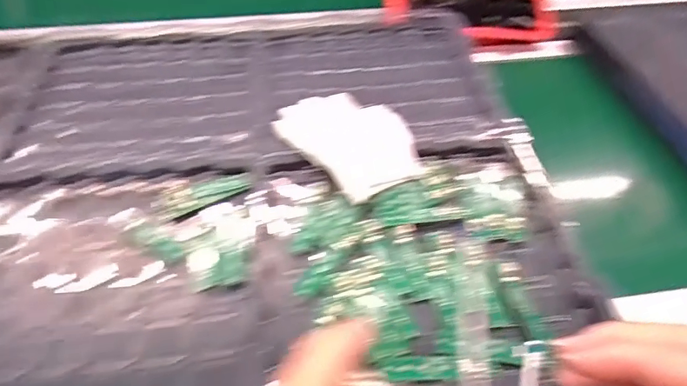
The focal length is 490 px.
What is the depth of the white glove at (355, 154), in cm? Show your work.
Edges: (308, 97), (403, 182)
True span ≈ 13.8 cm
Span in pixels = √((403 - 308)² + (182 - 97)²) = 127 px
Distance from the camera = focal length · true span / span in pixels = 490 · 13.8 / 127 = 53.2 cm
